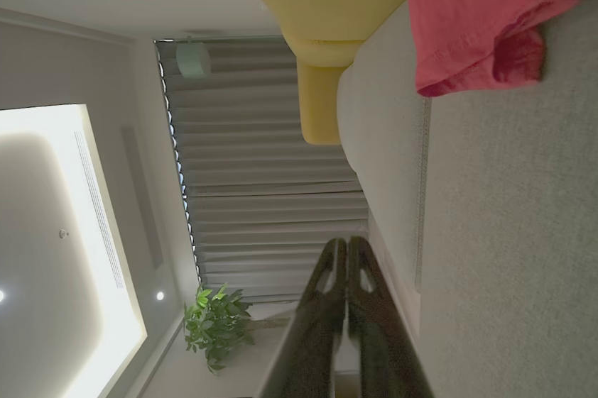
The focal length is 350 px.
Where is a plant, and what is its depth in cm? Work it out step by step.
Position in the image: (215, 322)
Edge pixels: (185, 334), (247, 325)
Span in the image = sqrt((247 - 185)^2 + (334 - 325)^2) = 63 px
Actual span ≈ 59.3 cm
Distance = focal length * actual span / span in the image = 350 * 59.3 / 63 = 329.4 cm
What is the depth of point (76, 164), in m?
2.71
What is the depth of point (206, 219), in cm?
394.8
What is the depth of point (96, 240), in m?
2.96
